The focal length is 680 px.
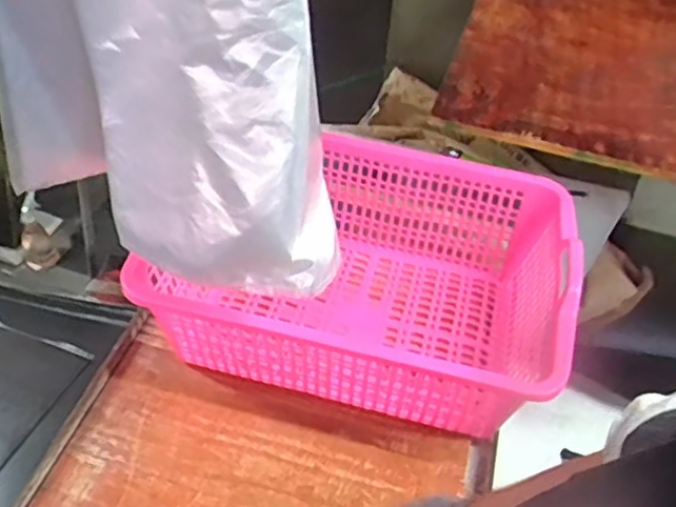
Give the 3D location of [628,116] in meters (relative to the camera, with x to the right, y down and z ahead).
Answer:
(0.412, -0.195, 0.968)

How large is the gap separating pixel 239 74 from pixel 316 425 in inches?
19.81

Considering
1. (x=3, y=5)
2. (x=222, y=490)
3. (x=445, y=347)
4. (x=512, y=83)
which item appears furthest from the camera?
(x=512, y=83)

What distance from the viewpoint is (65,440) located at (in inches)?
31.49

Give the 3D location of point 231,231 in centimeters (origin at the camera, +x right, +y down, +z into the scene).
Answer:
(-8.3, -1.7, 52.7)

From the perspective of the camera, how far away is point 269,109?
18.68 inches

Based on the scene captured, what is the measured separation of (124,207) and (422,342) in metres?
0.479

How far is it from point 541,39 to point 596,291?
0.583 metres

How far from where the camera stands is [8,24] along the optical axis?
0.500m

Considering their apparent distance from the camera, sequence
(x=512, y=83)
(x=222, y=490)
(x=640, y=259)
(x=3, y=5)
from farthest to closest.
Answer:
1. (x=640, y=259)
2. (x=512, y=83)
3. (x=222, y=490)
4. (x=3, y=5)

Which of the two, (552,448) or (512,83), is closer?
(512,83)

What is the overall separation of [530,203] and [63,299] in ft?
3.475

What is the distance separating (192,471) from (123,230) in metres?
0.325

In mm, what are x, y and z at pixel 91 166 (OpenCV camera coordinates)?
(-219, -77, 605)

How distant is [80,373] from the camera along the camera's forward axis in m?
1.337

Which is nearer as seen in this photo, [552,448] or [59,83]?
[59,83]

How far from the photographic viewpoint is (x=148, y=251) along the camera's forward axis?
591mm

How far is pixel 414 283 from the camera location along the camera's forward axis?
1021 mm

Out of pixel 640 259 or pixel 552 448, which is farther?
pixel 552 448

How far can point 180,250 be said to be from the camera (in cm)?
55.6

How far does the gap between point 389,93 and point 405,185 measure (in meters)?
0.598

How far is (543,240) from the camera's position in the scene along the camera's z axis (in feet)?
2.961

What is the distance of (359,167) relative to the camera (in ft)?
3.246
